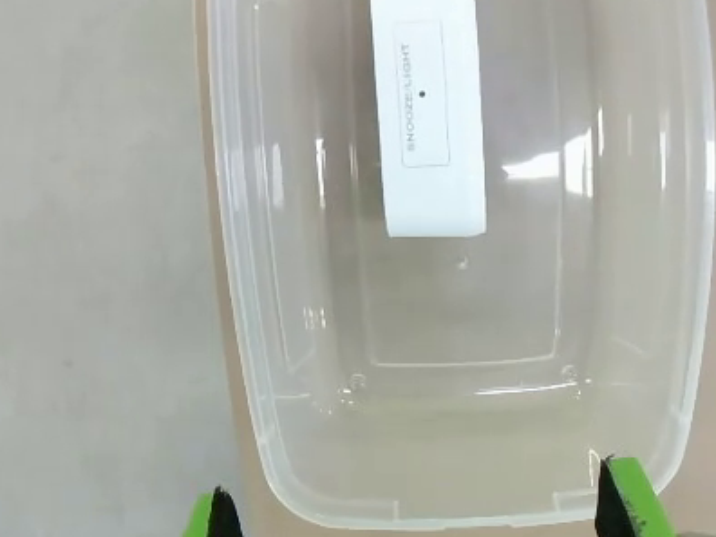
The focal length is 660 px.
Question: Depth reading at pixel (x=185, y=286) in m? Answer in JSON.
Answer: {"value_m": 1.313}

Question: How far is pixel (x=382, y=386) from me, looking through this camera in m? Answer in JSON.
Answer: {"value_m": 0.397}

Question: From where the camera stands, is pixel (x=244, y=71) or pixel (x=138, y=407) closer? Answer in JSON.
Answer: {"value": "pixel (x=244, y=71)"}

Question: If I'm looking through this camera, how far away is pixel (x=378, y=357) in m? Answer in JSON.
Answer: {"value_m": 0.393}

Question: How far is pixel (x=689, y=391) from me, looking through this camera in m? Answer in JSON.
Answer: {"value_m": 0.282}

Question: what's the real distance pixel (x=114, y=38) to pixel (x=378, y=357)
Report lengths in m. Answer in JSON.
Answer: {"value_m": 1.092}

Question: Report the point-to-point distance between pixel (x=382, y=386) and pixel (x=689, y=391). Report lengths in m. Answer in JSON.
Answer: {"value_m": 0.185}

